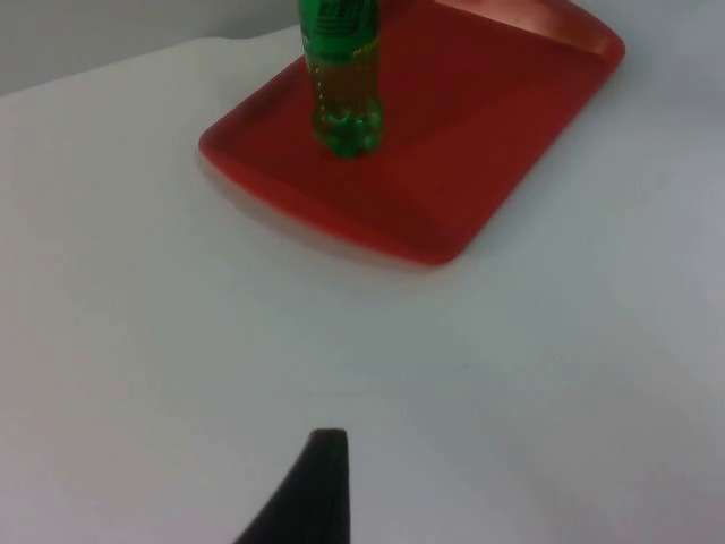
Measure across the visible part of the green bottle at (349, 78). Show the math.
Real size ≈ 5.4 cm
Edges: (312, 79), (379, 78)
Size in the image = √((379 - 312)² + (79 - 78)²) = 67 px
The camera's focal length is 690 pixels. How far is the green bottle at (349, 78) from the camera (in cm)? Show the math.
Distance from the camera = focal length · real size / size in the image = 690 · 5.4 / 67 = 55.6 cm
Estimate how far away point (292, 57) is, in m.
0.704
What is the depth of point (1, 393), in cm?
46.0
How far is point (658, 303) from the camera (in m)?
0.492
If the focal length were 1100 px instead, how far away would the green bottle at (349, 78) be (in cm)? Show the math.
Distance from the camera = focal length · real size / size in the image = 1100 · 5.4 / 67 = 88.7 cm
